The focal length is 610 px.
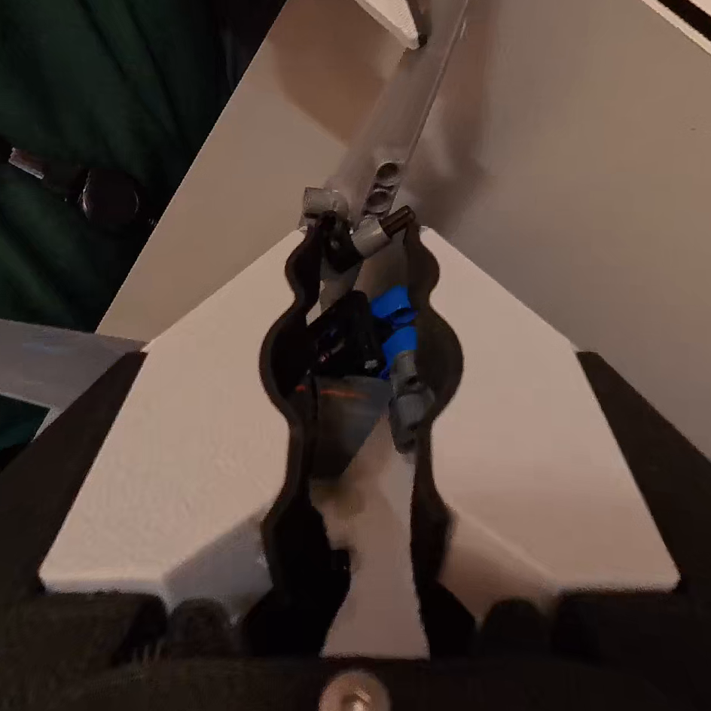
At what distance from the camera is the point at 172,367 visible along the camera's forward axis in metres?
0.09

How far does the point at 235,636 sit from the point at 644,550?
0.04 metres

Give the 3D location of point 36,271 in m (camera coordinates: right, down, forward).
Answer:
(-0.154, -0.043, 0.293)

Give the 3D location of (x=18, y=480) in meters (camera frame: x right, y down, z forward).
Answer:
(-0.040, 0.014, 0.076)

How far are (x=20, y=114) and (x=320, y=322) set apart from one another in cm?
21.3

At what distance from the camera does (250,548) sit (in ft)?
0.23

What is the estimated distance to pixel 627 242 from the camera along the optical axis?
147mm

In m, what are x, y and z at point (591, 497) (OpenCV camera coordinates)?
(0.028, 0.016, 0.074)

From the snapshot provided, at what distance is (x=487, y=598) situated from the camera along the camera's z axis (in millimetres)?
74

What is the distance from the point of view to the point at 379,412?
162 millimetres

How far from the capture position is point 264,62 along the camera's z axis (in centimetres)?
25.3

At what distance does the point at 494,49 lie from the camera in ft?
0.59

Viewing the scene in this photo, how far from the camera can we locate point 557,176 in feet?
0.53

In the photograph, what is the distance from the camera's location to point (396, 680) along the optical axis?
55 mm
